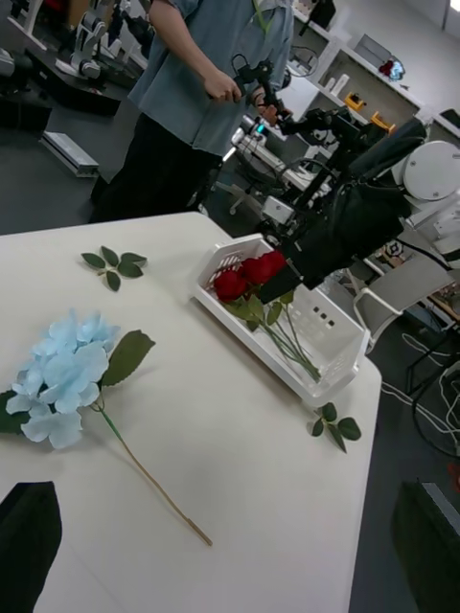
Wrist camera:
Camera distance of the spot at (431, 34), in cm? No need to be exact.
Somewhere near 472cm.
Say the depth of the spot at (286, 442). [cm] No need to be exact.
Around 63cm.
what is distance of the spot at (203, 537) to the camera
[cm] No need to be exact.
The depth is 43cm.
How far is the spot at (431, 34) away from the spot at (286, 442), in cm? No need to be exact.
Close to 605cm.
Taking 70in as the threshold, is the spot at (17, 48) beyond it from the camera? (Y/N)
Y
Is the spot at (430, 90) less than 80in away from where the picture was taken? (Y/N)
N
